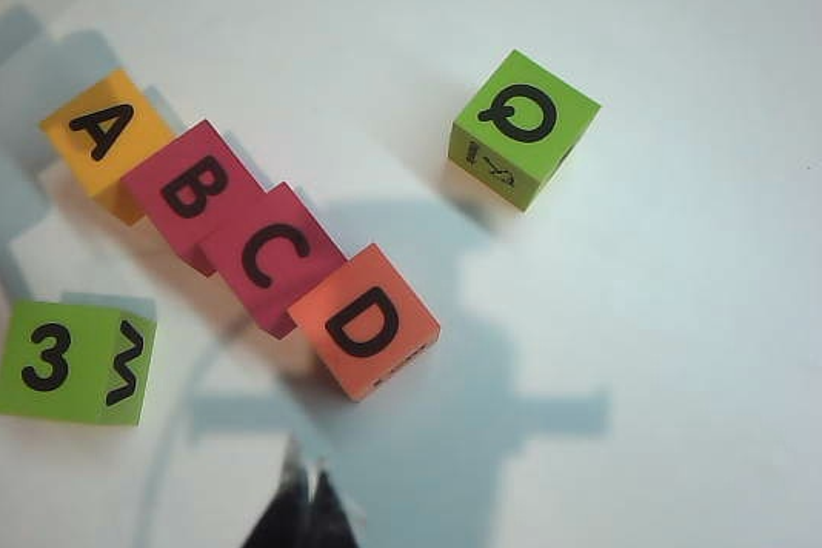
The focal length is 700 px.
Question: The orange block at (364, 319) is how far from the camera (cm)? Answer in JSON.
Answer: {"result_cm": 31.5}

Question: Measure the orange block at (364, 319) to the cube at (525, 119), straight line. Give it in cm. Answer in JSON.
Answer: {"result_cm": 12.4}

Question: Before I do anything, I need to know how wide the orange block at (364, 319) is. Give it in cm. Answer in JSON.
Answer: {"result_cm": 5.0}

